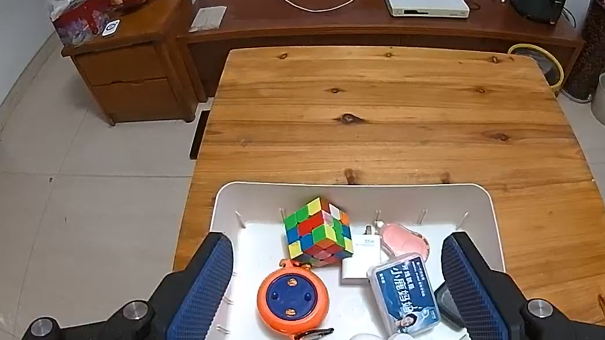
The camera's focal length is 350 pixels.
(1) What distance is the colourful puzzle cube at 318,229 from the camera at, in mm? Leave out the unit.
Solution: 366
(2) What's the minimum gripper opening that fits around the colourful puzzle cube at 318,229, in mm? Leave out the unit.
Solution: 72
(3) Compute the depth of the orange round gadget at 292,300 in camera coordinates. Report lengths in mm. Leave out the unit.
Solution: 338
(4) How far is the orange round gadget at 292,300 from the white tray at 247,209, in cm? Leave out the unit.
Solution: 13.2
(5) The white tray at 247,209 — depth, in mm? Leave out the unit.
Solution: 421
